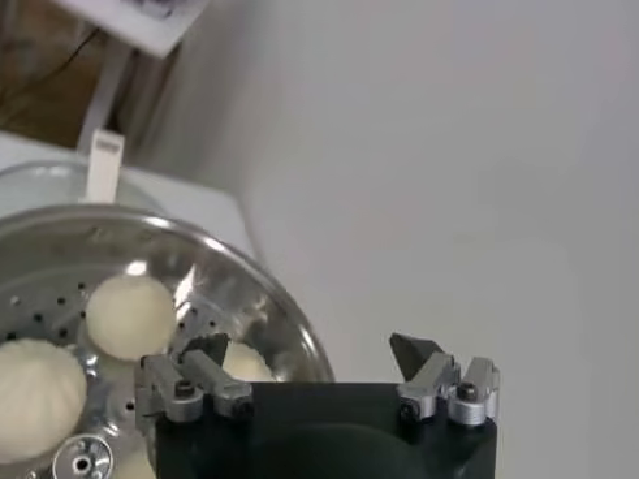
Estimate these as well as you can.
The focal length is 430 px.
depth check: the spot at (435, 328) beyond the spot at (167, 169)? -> No.
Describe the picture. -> A robot gripper is beside a shiny metal steamer holding white buns, with a plain pale surface to the right.
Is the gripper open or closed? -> The gripper is open, with its two fingers apart.
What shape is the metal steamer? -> Round, like a shallow bowl
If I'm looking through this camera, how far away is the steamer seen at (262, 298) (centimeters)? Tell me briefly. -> The steamer seen at (262, 298) is at a depth of 41.7 centimetres.
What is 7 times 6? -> It's 42
